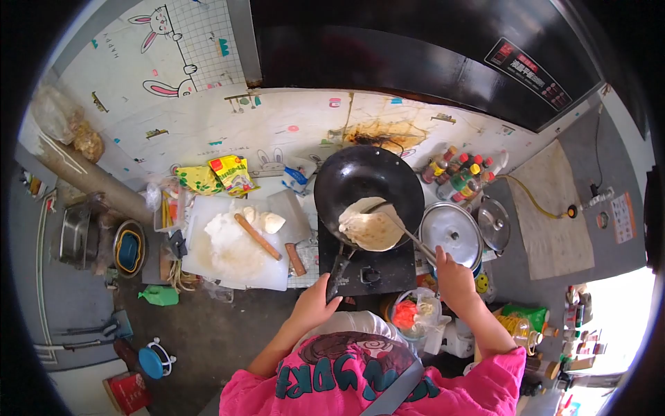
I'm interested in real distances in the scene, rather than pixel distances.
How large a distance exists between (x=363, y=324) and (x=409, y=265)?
0.317 metres

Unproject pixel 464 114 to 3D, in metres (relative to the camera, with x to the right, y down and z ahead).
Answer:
(0.399, -0.326, 0.514)

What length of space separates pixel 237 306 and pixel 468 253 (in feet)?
4.452

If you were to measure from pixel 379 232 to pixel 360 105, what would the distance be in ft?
1.190

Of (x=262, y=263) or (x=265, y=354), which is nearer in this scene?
(x=265, y=354)

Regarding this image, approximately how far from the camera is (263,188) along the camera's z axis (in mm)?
789

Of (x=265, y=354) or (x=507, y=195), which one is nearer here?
(x=265, y=354)

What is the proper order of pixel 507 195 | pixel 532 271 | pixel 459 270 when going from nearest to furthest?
pixel 459 270 → pixel 532 271 → pixel 507 195

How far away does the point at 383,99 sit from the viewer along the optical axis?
0.482 metres

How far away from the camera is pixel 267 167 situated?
2.496ft

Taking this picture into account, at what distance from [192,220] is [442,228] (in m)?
0.965

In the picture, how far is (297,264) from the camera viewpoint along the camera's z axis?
69.5 cm

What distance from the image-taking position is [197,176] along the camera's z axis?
633mm

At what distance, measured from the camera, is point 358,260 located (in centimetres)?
69.5

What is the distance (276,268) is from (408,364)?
1.765ft

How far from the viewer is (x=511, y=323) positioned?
559 millimetres

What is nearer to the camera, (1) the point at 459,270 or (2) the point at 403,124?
(1) the point at 459,270

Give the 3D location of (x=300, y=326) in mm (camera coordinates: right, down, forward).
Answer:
(-68, 207, 375)

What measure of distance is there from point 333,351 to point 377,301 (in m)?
1.130

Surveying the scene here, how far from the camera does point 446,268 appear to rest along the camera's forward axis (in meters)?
0.355

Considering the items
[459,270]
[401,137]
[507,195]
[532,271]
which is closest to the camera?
[459,270]

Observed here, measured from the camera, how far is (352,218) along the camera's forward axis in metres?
0.634

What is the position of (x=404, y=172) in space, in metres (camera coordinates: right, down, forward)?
(0.214, -0.147, 0.628)
